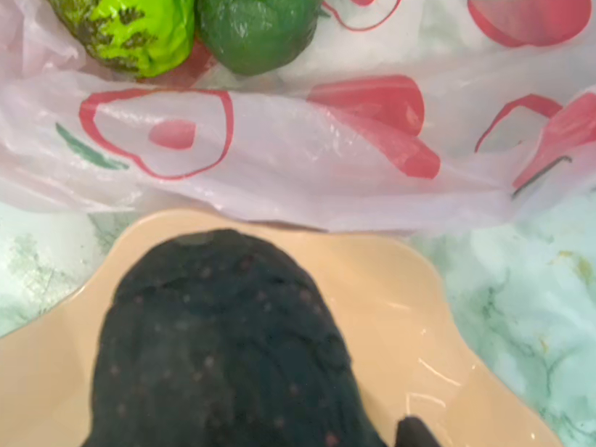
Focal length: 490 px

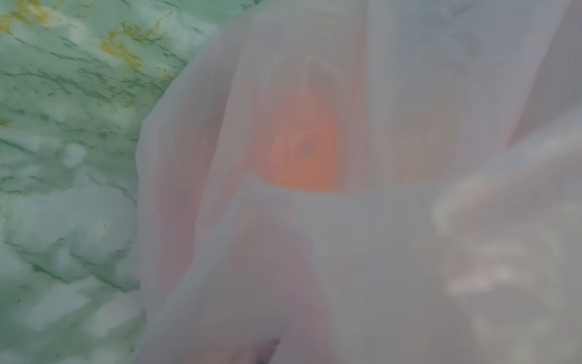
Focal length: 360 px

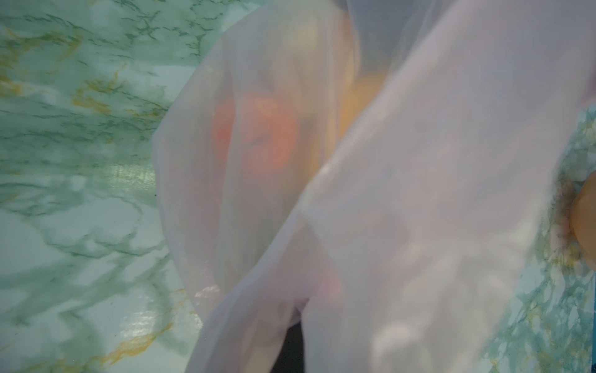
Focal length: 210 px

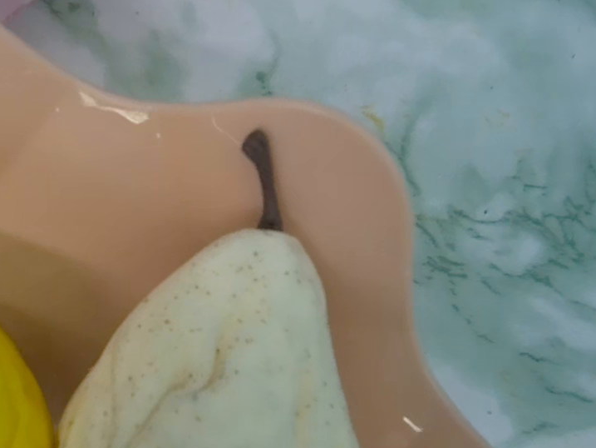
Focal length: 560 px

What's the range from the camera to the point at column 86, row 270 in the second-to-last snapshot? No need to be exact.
approximately 0.12 m
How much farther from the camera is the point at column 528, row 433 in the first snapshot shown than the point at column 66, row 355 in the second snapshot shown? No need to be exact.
0.07 m
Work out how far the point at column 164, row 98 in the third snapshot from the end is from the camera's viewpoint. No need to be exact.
approximately 0.15 m
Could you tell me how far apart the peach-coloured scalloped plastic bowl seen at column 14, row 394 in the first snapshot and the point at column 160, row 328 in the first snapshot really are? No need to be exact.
approximately 0.17 m
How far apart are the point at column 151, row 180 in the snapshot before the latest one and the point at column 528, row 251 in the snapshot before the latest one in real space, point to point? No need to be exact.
approximately 0.52 m
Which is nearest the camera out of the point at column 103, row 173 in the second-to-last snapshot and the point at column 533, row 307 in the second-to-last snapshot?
the point at column 103, row 173 in the second-to-last snapshot
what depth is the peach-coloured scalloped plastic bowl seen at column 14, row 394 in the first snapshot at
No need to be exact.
approximately 0.20 m
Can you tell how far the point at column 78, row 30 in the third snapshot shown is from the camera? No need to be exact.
approximately 0.12 m
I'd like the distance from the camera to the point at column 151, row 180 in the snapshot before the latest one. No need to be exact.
approximately 0.14 m
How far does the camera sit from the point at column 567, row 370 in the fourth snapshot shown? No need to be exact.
approximately 0.20 m
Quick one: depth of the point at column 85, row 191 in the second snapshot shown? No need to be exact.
approximately 0.14 m
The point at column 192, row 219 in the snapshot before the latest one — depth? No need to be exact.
approximately 0.14 m
